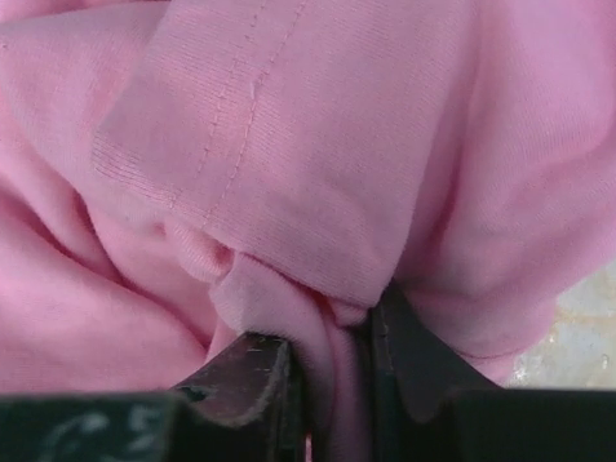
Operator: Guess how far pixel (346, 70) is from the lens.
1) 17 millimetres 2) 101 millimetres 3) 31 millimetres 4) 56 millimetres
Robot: 2) 101 millimetres
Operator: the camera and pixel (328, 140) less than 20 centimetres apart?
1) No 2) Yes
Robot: 2) Yes
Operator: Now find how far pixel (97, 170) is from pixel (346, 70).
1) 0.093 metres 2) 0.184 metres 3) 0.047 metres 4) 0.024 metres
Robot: 3) 0.047 metres
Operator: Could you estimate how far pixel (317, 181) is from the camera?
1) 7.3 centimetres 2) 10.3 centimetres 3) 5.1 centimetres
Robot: 2) 10.3 centimetres
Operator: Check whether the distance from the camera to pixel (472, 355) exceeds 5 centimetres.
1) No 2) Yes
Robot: 2) Yes
